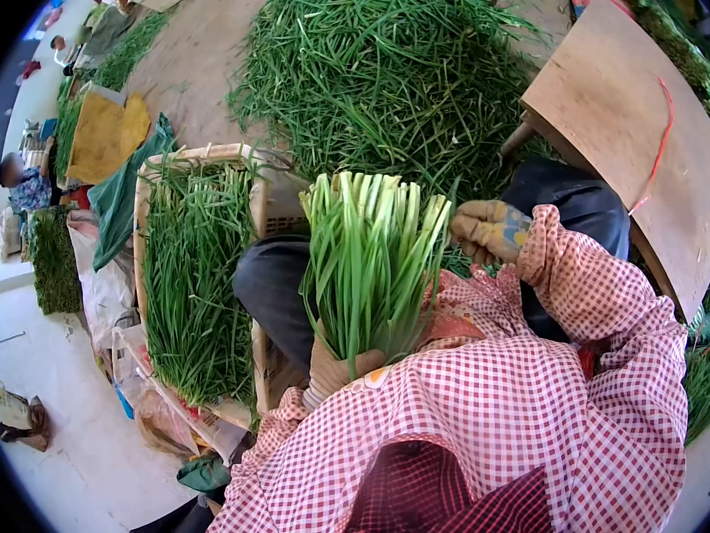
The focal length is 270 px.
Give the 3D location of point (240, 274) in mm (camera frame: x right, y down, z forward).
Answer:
(-170, 12, 379)

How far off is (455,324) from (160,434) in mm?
1114

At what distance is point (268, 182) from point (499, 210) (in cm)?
38.7

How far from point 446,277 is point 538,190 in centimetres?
27.1

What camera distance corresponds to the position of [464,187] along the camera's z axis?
63.1cm

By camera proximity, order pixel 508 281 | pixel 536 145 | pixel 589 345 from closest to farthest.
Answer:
pixel 589 345
pixel 508 281
pixel 536 145

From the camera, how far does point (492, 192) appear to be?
25.98 inches

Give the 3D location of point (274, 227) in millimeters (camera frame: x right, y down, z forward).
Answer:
(-177, -84, 574)

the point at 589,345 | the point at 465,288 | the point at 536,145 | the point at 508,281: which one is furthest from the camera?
the point at 536,145

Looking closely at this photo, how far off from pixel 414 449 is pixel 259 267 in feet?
1.00

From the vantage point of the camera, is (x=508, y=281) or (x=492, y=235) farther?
(x=508, y=281)

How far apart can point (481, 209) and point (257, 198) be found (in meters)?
0.37

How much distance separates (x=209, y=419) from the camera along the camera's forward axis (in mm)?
737

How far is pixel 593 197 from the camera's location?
0.827 ft

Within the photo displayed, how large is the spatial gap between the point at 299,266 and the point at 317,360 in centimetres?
13.2

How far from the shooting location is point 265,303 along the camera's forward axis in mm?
379

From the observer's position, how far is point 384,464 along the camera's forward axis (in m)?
0.15

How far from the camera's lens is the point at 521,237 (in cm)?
24.6

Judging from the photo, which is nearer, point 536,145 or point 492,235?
point 492,235

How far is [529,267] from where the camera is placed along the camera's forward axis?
0.24 m

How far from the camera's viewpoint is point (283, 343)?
38.9cm

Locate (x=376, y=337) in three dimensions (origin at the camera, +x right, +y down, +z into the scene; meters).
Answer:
(0.024, 0.083, 0.309)
